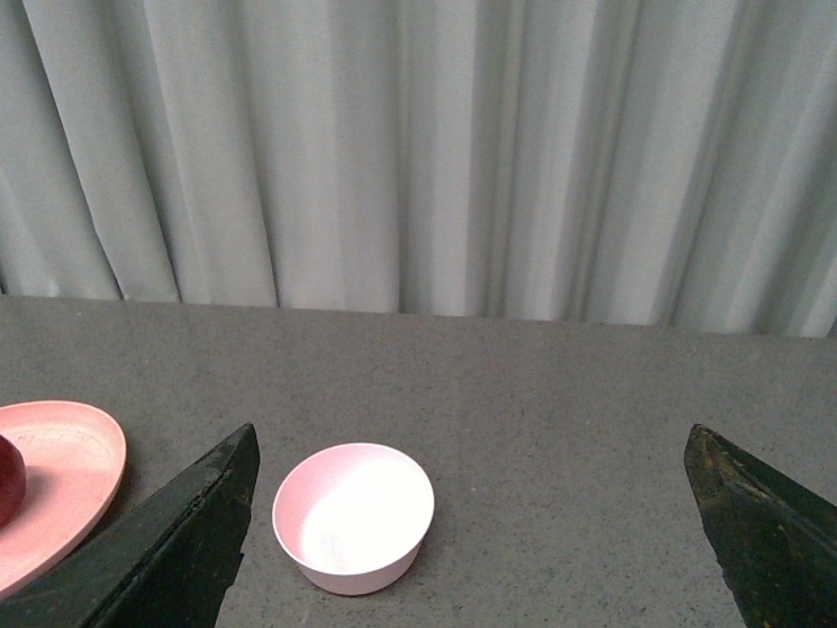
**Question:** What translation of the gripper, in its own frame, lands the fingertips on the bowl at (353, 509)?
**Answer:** 6.4 centimeters left, 29.1 centimeters down, 22.6 centimeters forward

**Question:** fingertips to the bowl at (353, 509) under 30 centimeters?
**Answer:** no

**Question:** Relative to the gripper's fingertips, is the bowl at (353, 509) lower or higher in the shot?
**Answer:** lower

